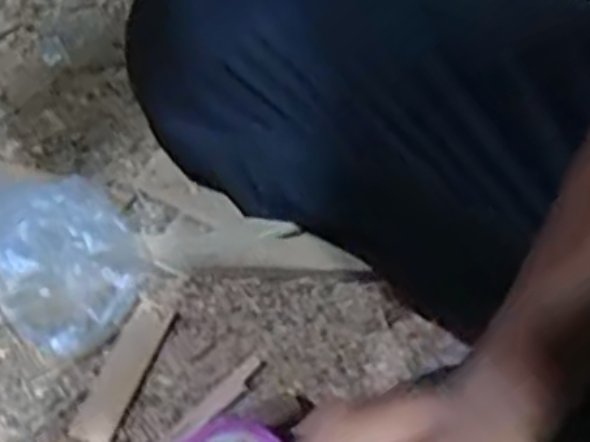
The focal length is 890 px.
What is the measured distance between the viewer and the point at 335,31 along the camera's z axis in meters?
0.479

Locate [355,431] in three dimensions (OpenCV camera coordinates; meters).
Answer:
(0.022, 0.079, 0.331)

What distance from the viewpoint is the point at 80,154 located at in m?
0.838

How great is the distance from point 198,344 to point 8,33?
0.483 metres

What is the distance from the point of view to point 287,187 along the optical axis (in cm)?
46.3

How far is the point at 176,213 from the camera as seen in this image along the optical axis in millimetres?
779

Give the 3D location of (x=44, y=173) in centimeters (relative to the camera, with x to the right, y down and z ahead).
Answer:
(-23.0, -4.4, 80.6)

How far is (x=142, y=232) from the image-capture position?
0.755 m

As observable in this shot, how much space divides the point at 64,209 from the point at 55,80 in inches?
10.95

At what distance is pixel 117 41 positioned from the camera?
988 millimetres

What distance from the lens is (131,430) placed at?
610 mm

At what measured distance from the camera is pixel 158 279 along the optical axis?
722mm

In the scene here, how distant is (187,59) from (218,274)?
0.992 ft

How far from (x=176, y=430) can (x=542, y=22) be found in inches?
13.67

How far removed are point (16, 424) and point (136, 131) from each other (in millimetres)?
346

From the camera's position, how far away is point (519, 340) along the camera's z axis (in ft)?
1.171

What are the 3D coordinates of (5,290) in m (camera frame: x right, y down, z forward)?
(-0.226, 0.053, 0.673)
